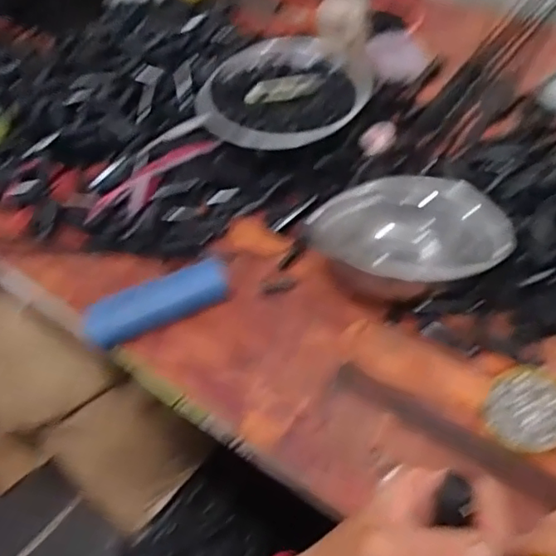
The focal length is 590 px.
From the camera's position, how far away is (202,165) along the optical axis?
0.817 m

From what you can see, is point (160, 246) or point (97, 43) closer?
point (160, 246)

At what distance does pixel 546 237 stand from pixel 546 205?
5.1 cm

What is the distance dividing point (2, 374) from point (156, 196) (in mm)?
612

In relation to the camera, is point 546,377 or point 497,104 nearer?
point 546,377

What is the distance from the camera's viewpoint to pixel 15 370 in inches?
45.71

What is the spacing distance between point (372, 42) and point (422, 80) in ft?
0.480

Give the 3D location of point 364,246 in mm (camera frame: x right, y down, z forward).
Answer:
(106, -38, 711)

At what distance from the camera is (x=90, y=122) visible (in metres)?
0.917

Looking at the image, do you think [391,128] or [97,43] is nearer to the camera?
[391,128]

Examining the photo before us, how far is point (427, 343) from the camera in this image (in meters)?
0.624

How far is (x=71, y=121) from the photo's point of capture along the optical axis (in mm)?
935

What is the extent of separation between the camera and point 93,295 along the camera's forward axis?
2.343 feet

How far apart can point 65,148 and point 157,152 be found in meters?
0.143

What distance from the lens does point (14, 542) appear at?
129.8 centimetres

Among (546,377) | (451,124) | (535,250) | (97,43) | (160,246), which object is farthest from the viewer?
(97,43)

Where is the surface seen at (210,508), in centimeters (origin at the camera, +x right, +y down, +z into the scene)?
(-13.0, 44.9, 113.9)

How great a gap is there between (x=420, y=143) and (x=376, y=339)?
34.2 cm

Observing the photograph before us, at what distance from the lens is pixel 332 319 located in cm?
65.5

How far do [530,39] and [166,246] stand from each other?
74.0cm

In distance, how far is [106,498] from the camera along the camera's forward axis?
134.0 cm

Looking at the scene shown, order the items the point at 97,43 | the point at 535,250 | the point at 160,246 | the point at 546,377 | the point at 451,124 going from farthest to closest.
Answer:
1. the point at 97,43
2. the point at 451,124
3. the point at 160,246
4. the point at 535,250
5. the point at 546,377

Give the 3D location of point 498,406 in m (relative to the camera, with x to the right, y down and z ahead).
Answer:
(0.216, 0.126, 0.565)
